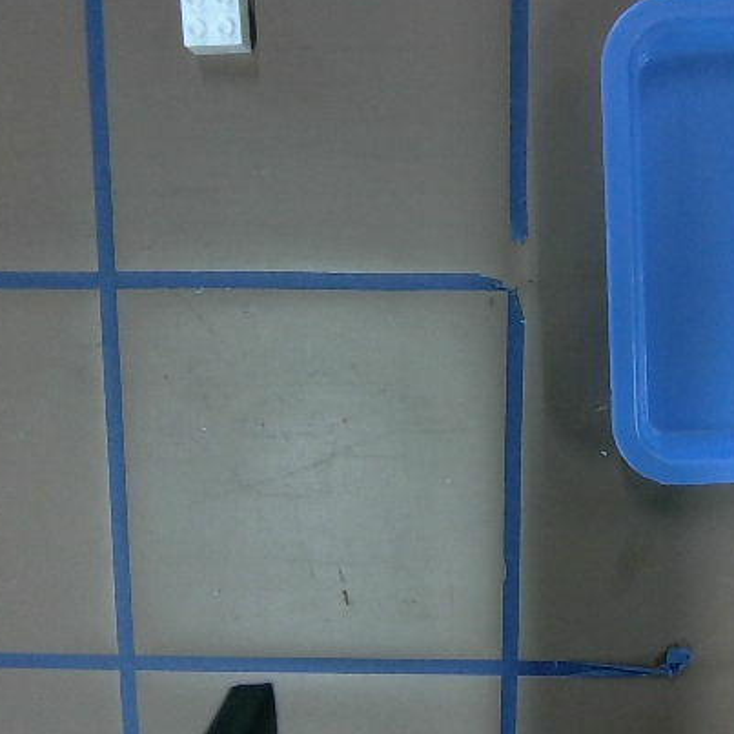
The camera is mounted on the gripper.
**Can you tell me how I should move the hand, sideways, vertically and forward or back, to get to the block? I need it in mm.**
left by 156 mm, up by 229 mm, forward by 329 mm

